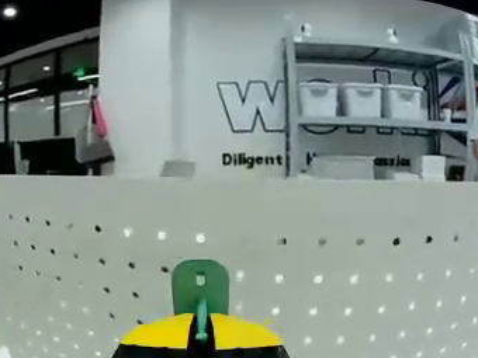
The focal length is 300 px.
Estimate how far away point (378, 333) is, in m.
0.167
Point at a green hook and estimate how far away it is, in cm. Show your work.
Location: (200, 291)
Opposite edges: (173, 301), (227, 301)
Apparent size = 227 - 173 = 54 px
Actual size ≈ 2.4 cm
Depth = focal length · actual size / apparent size = 300 · 2.4 / 54 = 13.3 cm
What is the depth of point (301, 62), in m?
2.361
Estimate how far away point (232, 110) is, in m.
2.568
